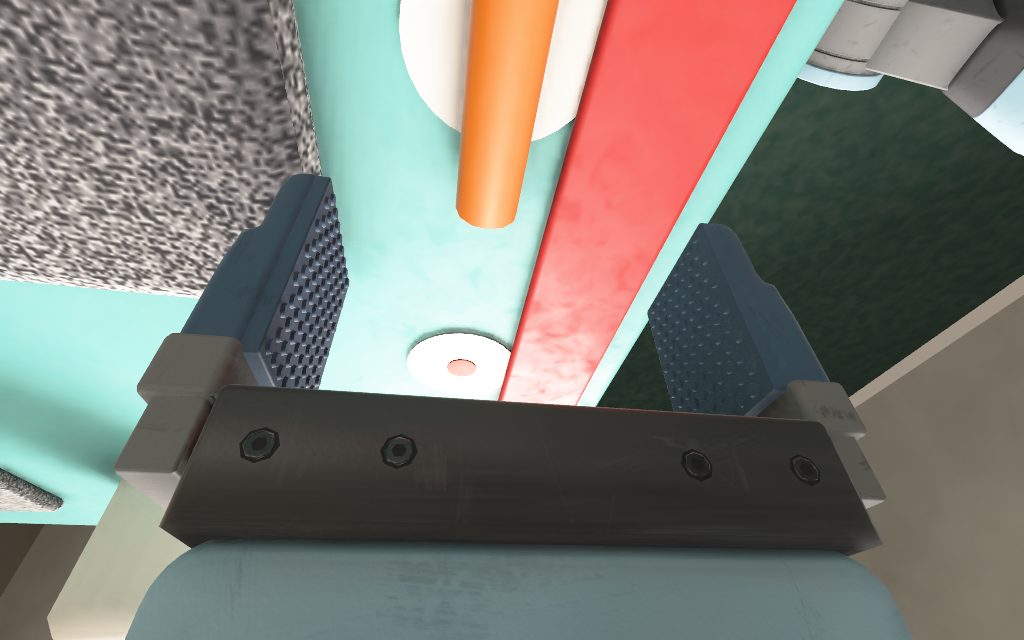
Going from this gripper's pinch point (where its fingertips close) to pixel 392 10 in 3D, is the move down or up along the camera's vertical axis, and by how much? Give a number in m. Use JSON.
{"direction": "up", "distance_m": 0.136}

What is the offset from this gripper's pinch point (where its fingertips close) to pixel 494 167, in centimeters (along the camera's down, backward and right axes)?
(-6.5, -12.0, -1.0)

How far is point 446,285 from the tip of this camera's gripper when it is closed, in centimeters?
25.3

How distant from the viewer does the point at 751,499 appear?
6.5cm

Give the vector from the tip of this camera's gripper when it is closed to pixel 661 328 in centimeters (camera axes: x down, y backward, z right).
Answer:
(2.1, -0.8, 4.5)

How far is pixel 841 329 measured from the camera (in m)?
1.70

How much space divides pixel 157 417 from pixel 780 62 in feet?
1.02

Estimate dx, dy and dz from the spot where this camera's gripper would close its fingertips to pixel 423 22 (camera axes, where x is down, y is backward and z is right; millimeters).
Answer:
(-130, -97, -45)

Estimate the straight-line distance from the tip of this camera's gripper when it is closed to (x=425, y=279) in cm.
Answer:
25.2

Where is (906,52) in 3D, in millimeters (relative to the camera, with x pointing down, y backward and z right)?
(-290, -493, 428)

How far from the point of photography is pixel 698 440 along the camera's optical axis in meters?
0.07

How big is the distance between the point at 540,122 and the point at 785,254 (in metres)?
1.41

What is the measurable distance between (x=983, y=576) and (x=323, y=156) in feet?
7.98

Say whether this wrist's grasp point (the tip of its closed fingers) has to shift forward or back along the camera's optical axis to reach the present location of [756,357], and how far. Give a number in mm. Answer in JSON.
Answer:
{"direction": "back", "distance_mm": 35}

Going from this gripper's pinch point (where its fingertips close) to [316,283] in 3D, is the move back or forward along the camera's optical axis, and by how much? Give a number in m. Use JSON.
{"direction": "back", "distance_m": 0.028}

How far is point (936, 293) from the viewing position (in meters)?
1.55

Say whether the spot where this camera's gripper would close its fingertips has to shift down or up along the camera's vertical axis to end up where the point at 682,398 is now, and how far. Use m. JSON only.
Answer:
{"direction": "down", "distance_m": 0.040}

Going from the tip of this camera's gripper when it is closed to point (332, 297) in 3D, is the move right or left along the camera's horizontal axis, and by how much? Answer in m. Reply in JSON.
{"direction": "left", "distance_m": 0.048}

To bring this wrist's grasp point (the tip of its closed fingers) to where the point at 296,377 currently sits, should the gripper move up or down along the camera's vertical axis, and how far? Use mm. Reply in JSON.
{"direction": "down", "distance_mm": 31}

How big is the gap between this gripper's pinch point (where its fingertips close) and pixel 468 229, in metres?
0.21
